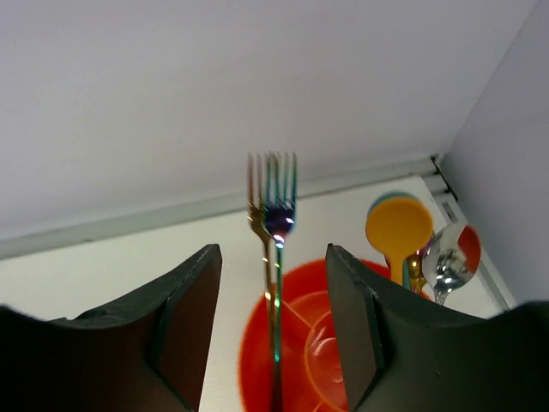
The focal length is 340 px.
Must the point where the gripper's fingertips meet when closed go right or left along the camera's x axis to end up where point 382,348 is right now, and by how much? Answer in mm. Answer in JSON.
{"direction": "right", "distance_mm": 23}

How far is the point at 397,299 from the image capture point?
8.2 centimetres

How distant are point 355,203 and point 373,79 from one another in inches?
5.42

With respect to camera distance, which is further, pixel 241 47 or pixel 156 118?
pixel 156 118

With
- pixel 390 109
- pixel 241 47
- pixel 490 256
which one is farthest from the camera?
pixel 490 256

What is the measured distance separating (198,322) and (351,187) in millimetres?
333

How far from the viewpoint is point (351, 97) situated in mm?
327

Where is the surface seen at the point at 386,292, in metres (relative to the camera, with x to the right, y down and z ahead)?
(0.030, 0.023, 0.088)

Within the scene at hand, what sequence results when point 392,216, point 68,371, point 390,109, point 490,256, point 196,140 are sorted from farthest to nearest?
point 490,256, point 390,109, point 196,140, point 392,216, point 68,371

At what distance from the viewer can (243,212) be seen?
38.7cm

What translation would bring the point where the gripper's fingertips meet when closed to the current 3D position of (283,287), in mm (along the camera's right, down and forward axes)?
(9, 40, 102)

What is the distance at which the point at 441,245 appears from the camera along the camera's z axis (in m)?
0.20

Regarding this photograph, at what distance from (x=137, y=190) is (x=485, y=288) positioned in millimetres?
380

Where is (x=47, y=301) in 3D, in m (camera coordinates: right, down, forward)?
(-0.225, 0.098, 0.336)

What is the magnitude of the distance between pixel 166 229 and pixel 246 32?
22.3 cm

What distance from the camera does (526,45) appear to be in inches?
11.88

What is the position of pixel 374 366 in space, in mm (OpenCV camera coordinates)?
(24, 37, 77)

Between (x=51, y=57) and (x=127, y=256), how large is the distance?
0.664 ft

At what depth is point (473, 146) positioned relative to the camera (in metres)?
0.39

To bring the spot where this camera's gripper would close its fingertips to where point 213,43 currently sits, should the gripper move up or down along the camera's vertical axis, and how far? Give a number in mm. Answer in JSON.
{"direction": "up", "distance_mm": 142}

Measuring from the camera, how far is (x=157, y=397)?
0.07m

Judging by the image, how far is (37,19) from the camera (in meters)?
0.21

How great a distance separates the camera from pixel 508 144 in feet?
1.12

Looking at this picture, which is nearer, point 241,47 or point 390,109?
point 241,47

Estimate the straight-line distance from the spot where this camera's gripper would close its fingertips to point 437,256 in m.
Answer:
0.12

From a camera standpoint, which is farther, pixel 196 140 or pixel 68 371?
pixel 196 140

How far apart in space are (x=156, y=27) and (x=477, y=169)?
0.37 m
